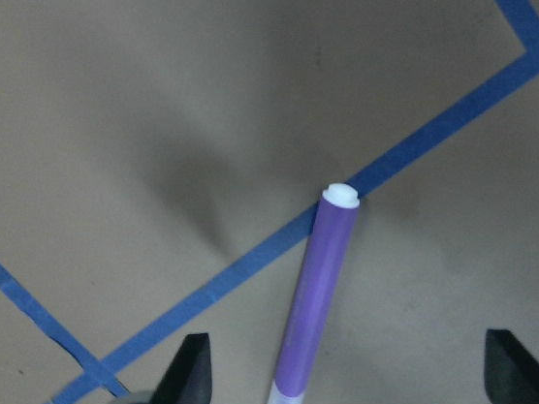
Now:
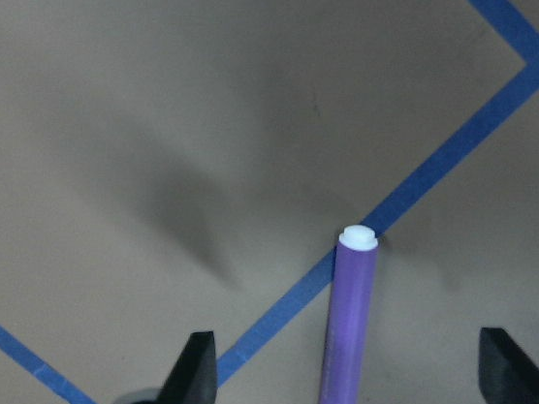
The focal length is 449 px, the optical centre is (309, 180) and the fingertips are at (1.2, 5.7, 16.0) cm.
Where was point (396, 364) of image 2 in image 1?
[359, 323]
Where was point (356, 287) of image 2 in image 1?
[332, 242]
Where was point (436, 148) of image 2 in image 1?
[429, 120]
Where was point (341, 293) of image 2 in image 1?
[317, 247]
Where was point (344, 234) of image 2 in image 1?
[328, 191]
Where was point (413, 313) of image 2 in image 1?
[382, 275]
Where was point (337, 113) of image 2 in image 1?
[339, 71]
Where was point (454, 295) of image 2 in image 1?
[423, 264]
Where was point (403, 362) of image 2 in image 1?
[366, 322]
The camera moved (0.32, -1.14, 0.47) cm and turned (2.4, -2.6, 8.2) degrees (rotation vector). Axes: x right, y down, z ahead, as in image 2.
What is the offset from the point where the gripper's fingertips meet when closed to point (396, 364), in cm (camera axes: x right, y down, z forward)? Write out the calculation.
In image 1: (359, 323)
Lens distortion: small
With the camera's turn undone = (359, 323) rotated by (-2.4, 2.6, -8.2) degrees = (402, 335)
Shift in y = 335 - 364 = -29 px
Pixels from centre = 335 - 180 = 155 px
Depth = (focal length * move down - pixels from centre * move ahead) / shift = (449 * (-1.14) - 155 * 0.47) / (-29) = (-511.86 - 72.85) / (-29) = -584.71 / (-29) = 20.2 cm
Right of the camera = (x - centre x) * depth / focal length = (396 - 309) * 20.2 / 449 = 3.9 cm
Down from the camera = (y - centre y) * depth / focal length = (364 - 180) * 20.2 / 449 = 8.3 cm
From the fingertips = (right, down, depth) - fingertips = (3.9, 8.3, 20.2) - (1.2, 5.7, 16.0) = (2.7, 2.6, 4.2) cm
Would closing now pinch that exact spot? no
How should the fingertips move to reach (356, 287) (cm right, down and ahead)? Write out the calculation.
In image 1: (332, 242)
Lens distortion: small
With the camera's turn undone = (332, 242) rotated by (-2.4, 2.6, -8.2) degrees = (363, 256)
Shift in y = 256 - 287 = -31 px
Pixels from centre = 256 - 180 = 76 px
Depth = (focal length * move down - pixels from centre * move ahead) / shift = (449 * (-1.14) - 76 * 0.47) / (-31) = (-511.86 - 35.72) / (-31) = -547.58 / (-31) = 17.7 cm
Right of the camera = (x - centre x) * depth / focal length = (356 - 309) * 17.7 / 449 = 1.9 cm
Down from the camera = (y - centre y) * depth / focal length = (287 - 180) * 17.7 / 449 = 4.2 cm
From the fingertips = (right, down, depth) - fingertips = (1.9, 4.2, 17.7) - (1.2, 5.7, 16.0) = (0.7, -1.5, 1.7) cm
Would closing now pinch that exact spot? no
